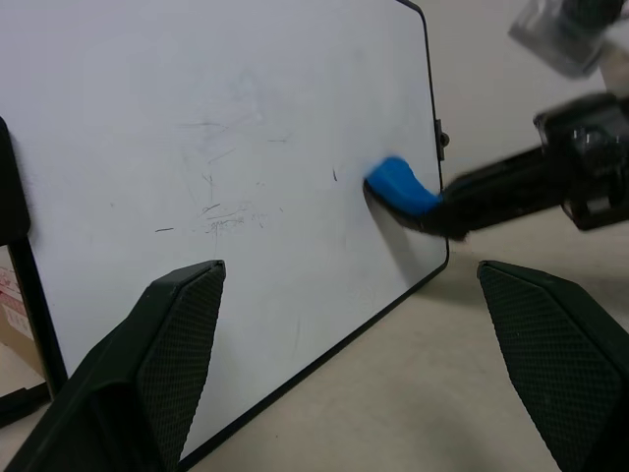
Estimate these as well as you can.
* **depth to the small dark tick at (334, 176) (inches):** 7.7
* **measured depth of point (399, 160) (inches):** 8.9
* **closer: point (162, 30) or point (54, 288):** point (54, 288)
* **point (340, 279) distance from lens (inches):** 7.8
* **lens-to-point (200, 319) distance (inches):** 3.4
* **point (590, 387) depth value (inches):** 2.5
